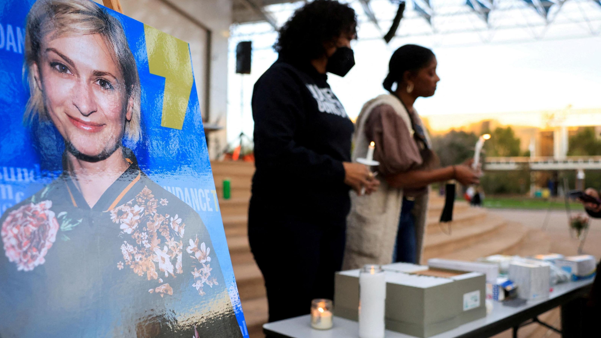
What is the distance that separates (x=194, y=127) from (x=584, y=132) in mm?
26313

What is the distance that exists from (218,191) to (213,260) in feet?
14.0

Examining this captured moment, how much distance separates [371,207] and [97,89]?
990 millimetres

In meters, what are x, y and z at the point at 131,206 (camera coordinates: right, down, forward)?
(-0.25, 0.06, 0.65)

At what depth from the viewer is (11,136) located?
0.53 m

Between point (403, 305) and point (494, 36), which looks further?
point (494, 36)

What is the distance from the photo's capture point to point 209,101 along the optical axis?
976cm

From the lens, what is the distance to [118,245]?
0.62 metres

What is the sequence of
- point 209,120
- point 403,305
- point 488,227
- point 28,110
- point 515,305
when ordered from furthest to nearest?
point 209,120 → point 488,227 → point 515,305 → point 403,305 → point 28,110

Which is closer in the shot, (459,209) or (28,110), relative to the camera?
(28,110)

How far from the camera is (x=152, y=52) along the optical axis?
79cm

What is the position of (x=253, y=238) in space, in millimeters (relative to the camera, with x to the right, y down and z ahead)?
(-126, 184, 1197)

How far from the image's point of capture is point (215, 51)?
978cm

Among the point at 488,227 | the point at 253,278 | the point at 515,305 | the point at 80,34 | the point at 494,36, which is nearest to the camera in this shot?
the point at 80,34

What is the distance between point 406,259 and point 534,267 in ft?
1.27

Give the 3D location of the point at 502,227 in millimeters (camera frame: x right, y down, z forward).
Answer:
(3218, 940, 7425)

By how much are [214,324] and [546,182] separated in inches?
1169

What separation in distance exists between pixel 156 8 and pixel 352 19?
291 inches

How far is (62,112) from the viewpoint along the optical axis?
60 cm

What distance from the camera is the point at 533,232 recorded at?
7804 mm

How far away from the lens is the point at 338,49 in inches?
52.8

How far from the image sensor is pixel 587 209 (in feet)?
4.71

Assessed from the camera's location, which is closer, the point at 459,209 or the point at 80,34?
the point at 80,34
